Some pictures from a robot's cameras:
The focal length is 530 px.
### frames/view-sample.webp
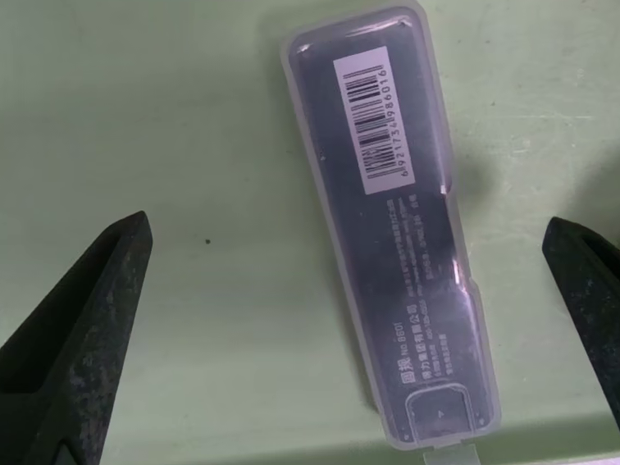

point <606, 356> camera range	0.096 m.
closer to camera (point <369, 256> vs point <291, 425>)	Point <369, 256>.
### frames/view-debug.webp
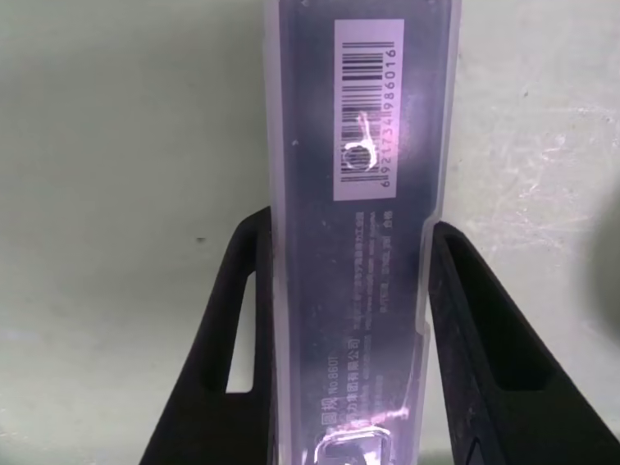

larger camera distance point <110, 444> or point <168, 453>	Point <110, 444>.
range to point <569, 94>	0.125 m.
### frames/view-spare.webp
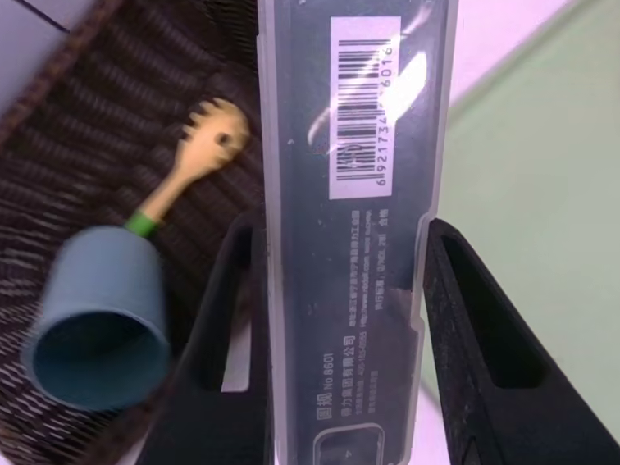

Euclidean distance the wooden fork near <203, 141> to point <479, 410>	0.307 m.
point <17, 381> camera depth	0.325 m.
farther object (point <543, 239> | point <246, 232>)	Point <543, 239>.
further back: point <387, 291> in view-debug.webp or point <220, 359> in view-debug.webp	Point <387, 291> in view-debug.webp.
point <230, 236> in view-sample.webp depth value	0.157 m.
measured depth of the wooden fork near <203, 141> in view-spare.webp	0.363 m.
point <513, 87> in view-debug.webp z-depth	0.125 m.
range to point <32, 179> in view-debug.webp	0.136 m.
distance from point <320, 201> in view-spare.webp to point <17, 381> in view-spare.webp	0.290 m.
